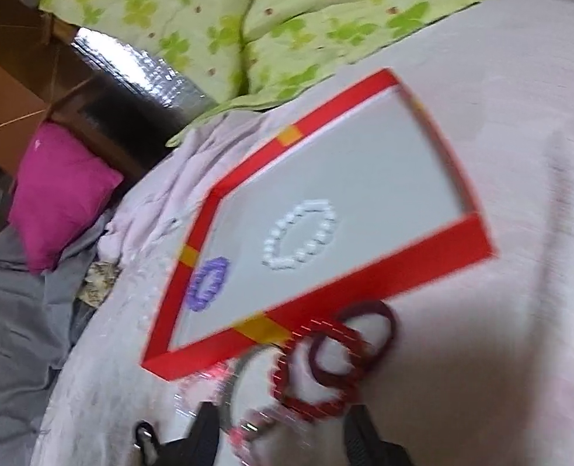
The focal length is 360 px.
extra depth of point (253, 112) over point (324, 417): 56.7 cm
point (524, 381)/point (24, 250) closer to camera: point (524, 381)
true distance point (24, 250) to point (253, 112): 80.6 cm
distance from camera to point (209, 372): 24.3 cm
